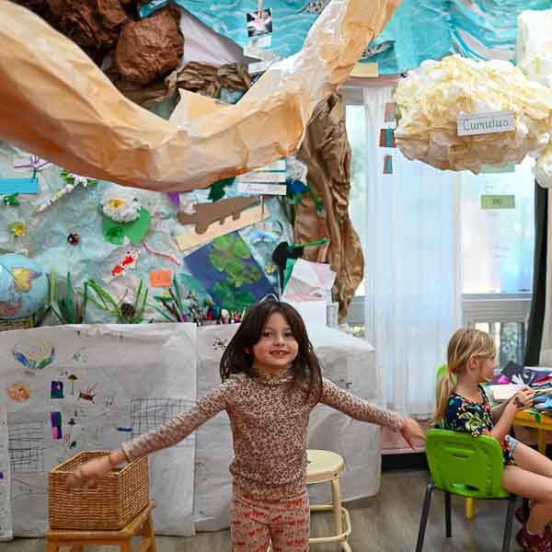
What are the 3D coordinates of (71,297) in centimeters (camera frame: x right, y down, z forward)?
(-90, 10, 295)

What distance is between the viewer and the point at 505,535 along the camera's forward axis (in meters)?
2.16

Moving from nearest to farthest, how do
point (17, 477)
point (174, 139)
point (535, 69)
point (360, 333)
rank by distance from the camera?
point (174, 139)
point (535, 69)
point (17, 477)
point (360, 333)

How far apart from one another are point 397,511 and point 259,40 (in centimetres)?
214

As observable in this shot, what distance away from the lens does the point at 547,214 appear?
3.29 meters

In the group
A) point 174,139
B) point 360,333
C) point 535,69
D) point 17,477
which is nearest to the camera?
point 174,139

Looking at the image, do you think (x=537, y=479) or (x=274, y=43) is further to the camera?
(x=274, y=43)

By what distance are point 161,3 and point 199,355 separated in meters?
1.52

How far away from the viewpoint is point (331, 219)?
310 cm

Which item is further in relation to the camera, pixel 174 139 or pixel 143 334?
pixel 143 334

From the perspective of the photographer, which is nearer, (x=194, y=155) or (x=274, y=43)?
(x=194, y=155)

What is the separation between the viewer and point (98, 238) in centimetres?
297

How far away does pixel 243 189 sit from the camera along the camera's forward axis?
10.00 feet

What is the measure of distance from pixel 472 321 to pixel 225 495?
1.56m

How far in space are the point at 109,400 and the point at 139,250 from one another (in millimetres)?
671

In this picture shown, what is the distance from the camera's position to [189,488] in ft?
9.21

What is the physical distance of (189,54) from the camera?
298cm

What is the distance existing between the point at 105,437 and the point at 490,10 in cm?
258

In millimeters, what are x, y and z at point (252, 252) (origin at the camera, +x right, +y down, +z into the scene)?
(-108, -108, 3076)

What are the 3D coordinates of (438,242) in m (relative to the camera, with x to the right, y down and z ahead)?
(0.79, -0.16, 3.26)

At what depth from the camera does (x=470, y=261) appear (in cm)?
347

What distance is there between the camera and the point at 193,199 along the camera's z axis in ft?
9.91

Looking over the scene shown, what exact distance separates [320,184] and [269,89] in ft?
8.18
